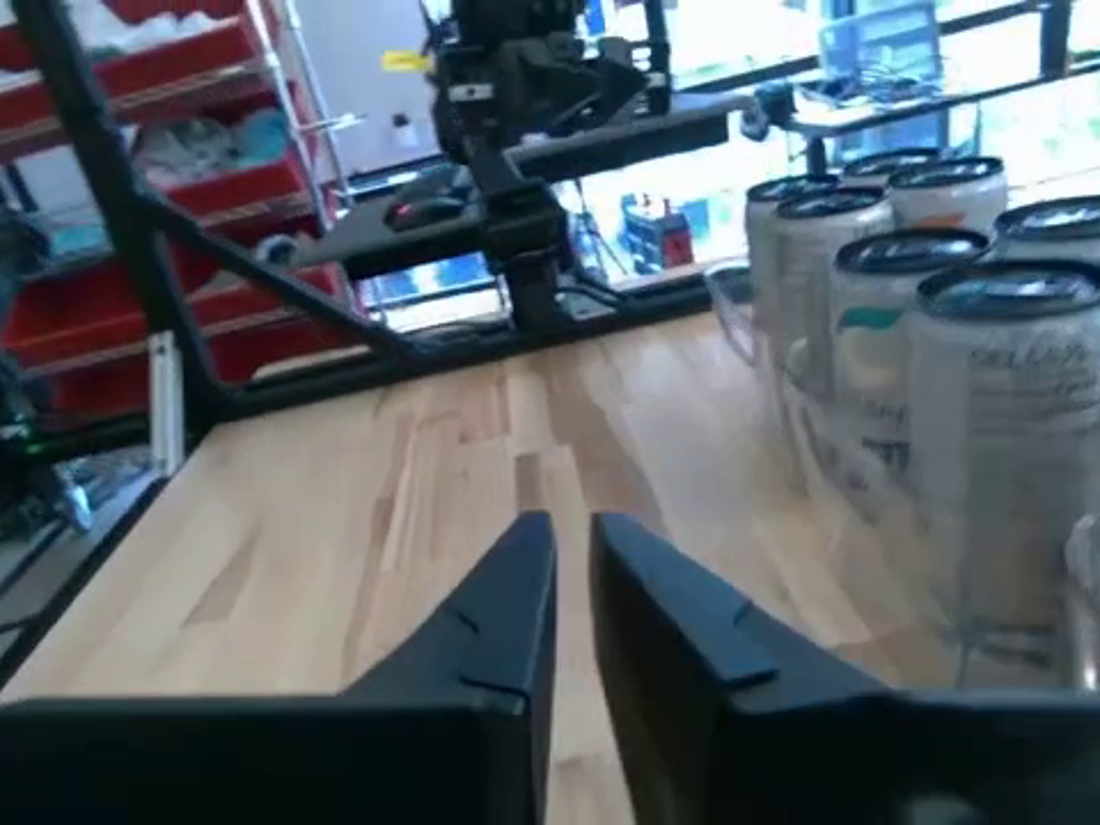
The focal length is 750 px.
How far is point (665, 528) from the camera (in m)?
0.432
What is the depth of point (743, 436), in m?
0.508
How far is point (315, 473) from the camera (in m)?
0.616
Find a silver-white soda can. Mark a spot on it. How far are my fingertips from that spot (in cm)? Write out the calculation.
Where the fingertips would meet: pixel (583, 540), depth ~ 10.9 cm
Silver-white soda can: pixel (823, 218), depth ~ 35.8 cm
Forward = object depth - fingertip depth = 35.8 - 10.9 = 24.9 cm
Right of the fingertips ~ 14.0 cm
Down from the fingertips ~ -11.2 cm
Distance = sqrt(forward**2 + right**2 + down**2) = sqrt(24.9**2 + 14.0**2 + (-11.2)**2) = 30.7 cm
